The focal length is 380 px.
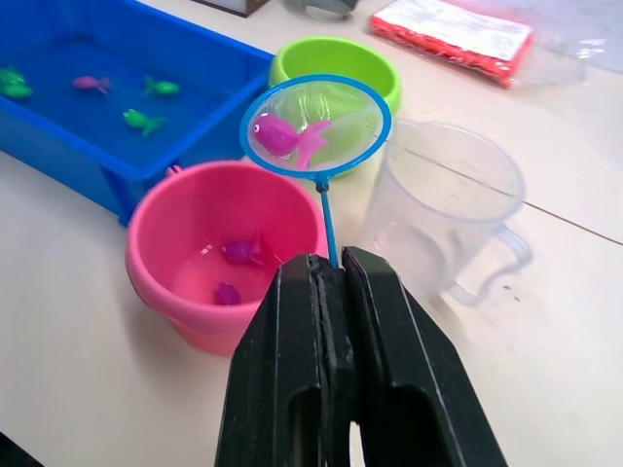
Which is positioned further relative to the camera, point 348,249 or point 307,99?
point 307,99

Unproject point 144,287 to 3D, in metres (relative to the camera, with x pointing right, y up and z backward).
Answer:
(-0.079, -0.027, -0.181)

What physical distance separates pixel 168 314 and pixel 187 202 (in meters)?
0.079

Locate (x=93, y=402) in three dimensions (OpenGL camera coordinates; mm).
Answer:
(-129, -102, -224)

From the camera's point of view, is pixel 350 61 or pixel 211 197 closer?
pixel 211 197

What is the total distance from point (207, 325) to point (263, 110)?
11.1cm

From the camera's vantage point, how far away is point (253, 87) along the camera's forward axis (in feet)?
1.031

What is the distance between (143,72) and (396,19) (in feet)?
1.145

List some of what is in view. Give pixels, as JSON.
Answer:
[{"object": "net", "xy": [316, 126]}, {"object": "clear cup", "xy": [454, 219]}]

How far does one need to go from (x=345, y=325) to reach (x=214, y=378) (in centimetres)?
19.7

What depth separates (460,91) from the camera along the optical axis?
1.602 ft

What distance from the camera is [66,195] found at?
304 millimetres

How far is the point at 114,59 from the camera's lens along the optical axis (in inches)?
16.29

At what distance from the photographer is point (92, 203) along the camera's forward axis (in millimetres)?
303

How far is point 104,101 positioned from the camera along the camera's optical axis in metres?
0.371

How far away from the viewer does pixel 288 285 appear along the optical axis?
0.071 meters

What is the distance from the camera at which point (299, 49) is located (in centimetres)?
34.3
